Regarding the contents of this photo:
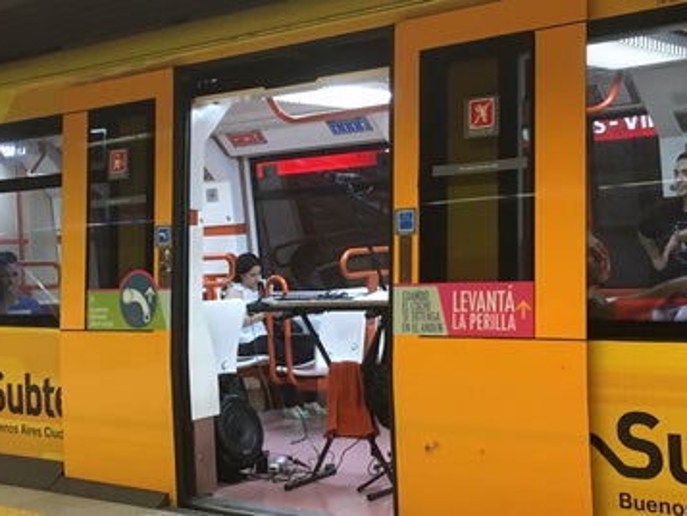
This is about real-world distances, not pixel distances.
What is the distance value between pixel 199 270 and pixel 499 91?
1776 millimetres

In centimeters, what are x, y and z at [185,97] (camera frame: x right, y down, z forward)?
(-73, -74, 448)

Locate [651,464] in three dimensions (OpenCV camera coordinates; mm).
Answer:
(984, 662, 3148)

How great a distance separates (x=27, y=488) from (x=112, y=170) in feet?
5.63

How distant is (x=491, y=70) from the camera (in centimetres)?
346

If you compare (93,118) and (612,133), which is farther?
(93,118)

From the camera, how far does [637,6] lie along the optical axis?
3.18 meters

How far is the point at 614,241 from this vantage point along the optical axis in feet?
11.3

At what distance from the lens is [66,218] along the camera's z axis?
4850 mm

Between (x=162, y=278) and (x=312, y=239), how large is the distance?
4.00 m

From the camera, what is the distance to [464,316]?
3477 millimetres

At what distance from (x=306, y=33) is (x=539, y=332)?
162cm

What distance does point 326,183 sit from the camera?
8.20 m

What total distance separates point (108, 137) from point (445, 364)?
2.15 metres

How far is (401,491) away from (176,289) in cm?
142

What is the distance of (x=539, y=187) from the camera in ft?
10.9

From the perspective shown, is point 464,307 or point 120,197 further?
point 120,197

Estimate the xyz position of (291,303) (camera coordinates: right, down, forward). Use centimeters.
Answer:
(-29, 25, 532)

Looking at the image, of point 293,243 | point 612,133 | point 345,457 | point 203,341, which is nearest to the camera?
point 612,133

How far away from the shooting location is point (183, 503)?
14.5 feet

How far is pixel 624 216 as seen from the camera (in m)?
3.45

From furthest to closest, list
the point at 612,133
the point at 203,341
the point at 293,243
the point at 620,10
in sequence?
the point at 293,243
the point at 203,341
the point at 612,133
the point at 620,10

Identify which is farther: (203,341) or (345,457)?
(345,457)
